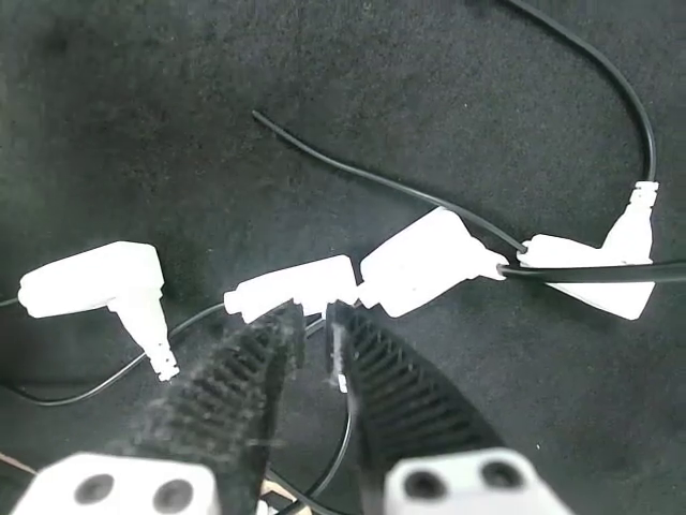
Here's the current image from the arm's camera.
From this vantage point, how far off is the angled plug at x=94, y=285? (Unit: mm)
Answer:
roughly 194 millimeters
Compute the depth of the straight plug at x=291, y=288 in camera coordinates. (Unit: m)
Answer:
roughly 0.211 meters
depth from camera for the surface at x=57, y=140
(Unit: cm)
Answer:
roughly 20.8 centimeters
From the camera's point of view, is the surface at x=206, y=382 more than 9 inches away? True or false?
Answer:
false
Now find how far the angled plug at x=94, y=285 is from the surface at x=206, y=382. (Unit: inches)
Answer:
roughly 4.6 inches
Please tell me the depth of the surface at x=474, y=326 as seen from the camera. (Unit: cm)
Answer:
roughly 23.9 centimeters
